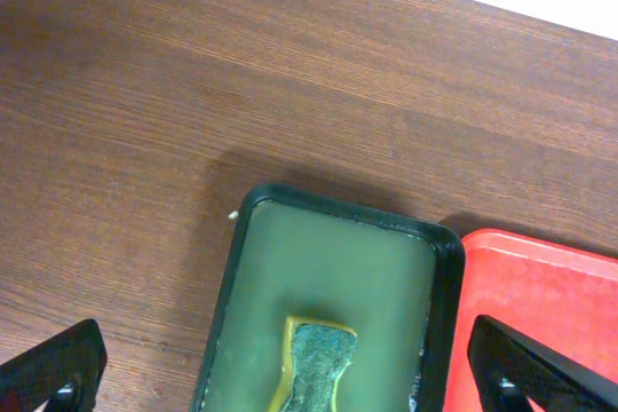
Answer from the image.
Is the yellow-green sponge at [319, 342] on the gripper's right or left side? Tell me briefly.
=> The yellow-green sponge at [319, 342]? right.
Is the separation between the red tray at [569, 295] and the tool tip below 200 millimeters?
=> No
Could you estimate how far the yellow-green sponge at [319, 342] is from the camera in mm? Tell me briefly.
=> 293 millimeters from the camera.
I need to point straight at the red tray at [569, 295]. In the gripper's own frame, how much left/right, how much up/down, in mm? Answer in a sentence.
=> Move 265 millimeters right and 157 millimeters down.
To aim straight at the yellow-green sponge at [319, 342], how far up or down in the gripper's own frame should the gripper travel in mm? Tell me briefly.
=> Target offset 153 millimeters down.
